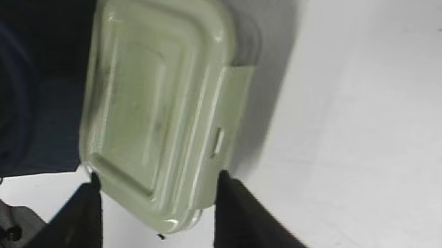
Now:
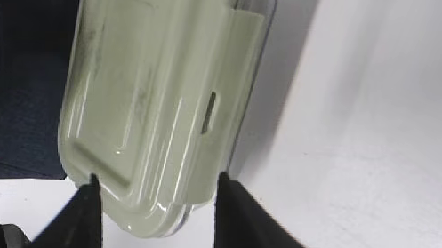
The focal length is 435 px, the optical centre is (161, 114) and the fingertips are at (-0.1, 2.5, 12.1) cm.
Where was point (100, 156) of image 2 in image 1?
[123, 170]
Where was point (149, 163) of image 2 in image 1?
[169, 179]
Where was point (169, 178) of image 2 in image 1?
[186, 191]
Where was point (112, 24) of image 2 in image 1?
[126, 64]
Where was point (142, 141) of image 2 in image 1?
[161, 162]
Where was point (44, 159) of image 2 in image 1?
[60, 159]
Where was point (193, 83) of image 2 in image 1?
[202, 121]
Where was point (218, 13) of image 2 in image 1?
[220, 70]
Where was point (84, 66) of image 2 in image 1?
[103, 95]
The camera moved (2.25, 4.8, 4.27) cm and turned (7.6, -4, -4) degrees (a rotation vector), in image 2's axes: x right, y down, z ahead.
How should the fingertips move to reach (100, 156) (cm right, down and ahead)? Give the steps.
Same point in image 1: (123, 170)
Lens distortion: small
Without the rotation = (123, 170) rotated by (-7.6, 4, 4) degrees = (147, 228)
Shift in y = 228 − 156 = 72 px
Pixels from centre = 228 − 114 = 114 px
Depth = (focal length × move down − pixels from centre × move ahead) / shift = (435 × 4.8 − 114 × 4.27) / 72 = (2088 − 486.78) / 72 = 1601.22 / 72 = 22.2 cm
Right of the camera = (x − centre x) × depth / focal length = (100 − 161) × 22.2 / 435 = -3.1 cm
Down from the camera = (y − centre y) × depth / focal length = (156 − 114) × 22.2 / 435 = 2.1 cm
Offset = (right, down, depth) − fingertips = (-3.1, 2.1, 22.2) − (-0.1, 2.5, 12.1) = (-3.0, -0.4, 10.1) cm
Between the fingers? no
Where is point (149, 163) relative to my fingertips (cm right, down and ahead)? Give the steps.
Same point in image 1: (169, 179)
Lens distortion: small
Without the rotation = (169, 179) rotated by (-7.6, 4, 4) degrees = (193, 241)
Shift in y = 241 − 163 = 78 px
Pixels from centre = 241 − 114 = 127 px
Depth = (focal length × move down − pixels from centre × move ahead) / shift = (435 × 4.8 − 127 × 4.27) / 78 = (2088 − 542.29) / 78 = 1545.71 / 78 = 19.8 cm
Right of the camera = (x − centre x) × depth / focal length = (149 − 161) × 19.8 / 435 = -0.5 cm
Down from the camera = (y − centre y) × depth / focal length = (163 − 114) × 19.8 / 435 = 2.2 cm
Offset = (right, down, depth) − fingertips = (-0.5, 2.2, 19.8) − (-0.1, 2.5, 12.1) = (-0.4, -0.3, 7.7) cm
Between the fingers? no
